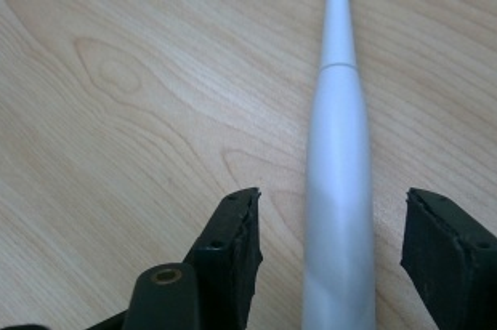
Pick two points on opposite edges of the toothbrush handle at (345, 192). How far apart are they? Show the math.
Actual span: about 2.3 cm
Opposite edges: (307, 192), (371, 192)
Span in pixels = 371 - 307 = 64 px
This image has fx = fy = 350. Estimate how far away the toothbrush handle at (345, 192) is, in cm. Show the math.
Distance from the camera = focal length * actual span / span in pixels = 350 * 2.3 / 64 = 12.6 cm
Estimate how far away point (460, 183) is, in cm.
13.8
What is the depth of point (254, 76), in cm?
15.6
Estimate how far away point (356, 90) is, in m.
0.134
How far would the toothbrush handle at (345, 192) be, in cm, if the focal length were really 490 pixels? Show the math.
Distance from the camera = focal length * actual span / span in pixels = 490 * 2.3 / 64 = 17.6 cm
